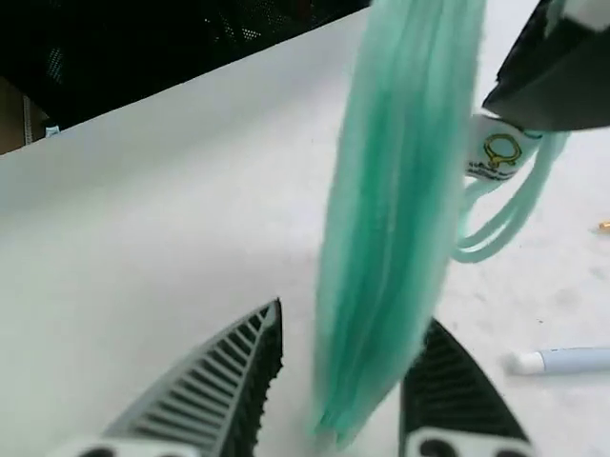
1. Tell me how far into the scene the point at (546,276) sits, measured from the camera.
26.0 centimeters.
2. what is distance of the point at (68,407) to the camera
26.3 centimeters.
3. Which is at a greater distance from the camera, the point at (588,366) or the point at (185,411)?
The point at (588,366).
4. Which is nearer to the camera, would you say: the point at (44,174) or the point at (68,273)?
The point at (68,273).
5. Give me the range from the camera to the point at (449,404).
8.7 centimeters.
6. Please estimate how far the point at (68,407) lies from the point at (44,174).
21.5 centimeters.
7. Based on this photo, what's the distance between the point at (546,276) and the point at (588,366)?
5.4 centimeters.
